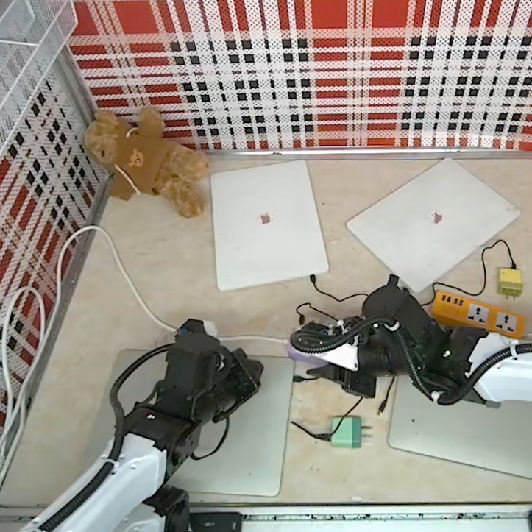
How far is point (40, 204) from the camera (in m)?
1.011
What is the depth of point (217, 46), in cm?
106.6
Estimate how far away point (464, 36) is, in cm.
106.1
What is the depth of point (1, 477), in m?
0.799
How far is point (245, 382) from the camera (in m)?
0.773
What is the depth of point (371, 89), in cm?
116.2
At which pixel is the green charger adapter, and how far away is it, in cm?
(350, 430), 82.7 cm
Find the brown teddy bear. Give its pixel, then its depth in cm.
(139, 157), 111.7 cm
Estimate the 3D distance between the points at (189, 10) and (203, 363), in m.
0.653
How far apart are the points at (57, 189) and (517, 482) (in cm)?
97.6
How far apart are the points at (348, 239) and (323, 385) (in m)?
0.303
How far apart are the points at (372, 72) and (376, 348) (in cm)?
62.7
